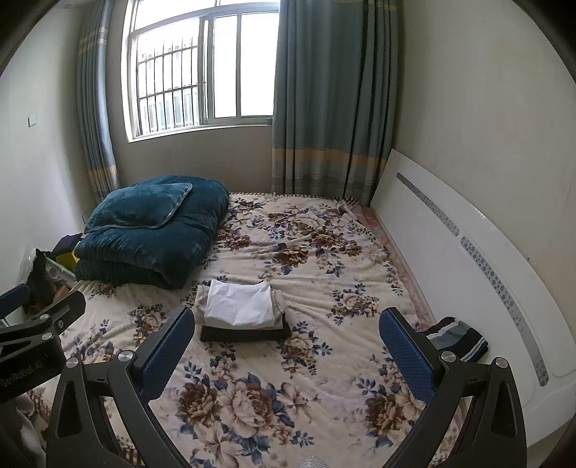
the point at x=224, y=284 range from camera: 84 centimeters
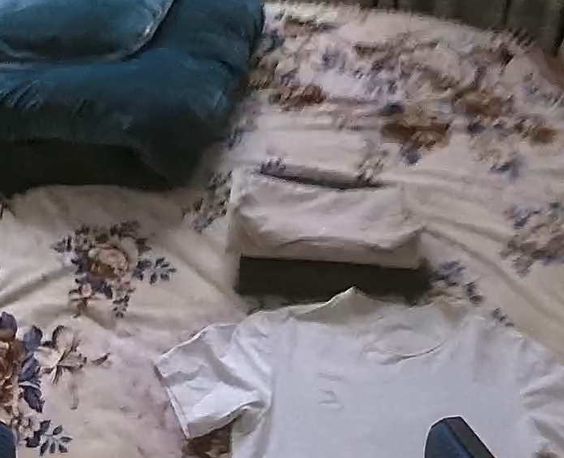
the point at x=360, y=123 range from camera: 105 centimeters
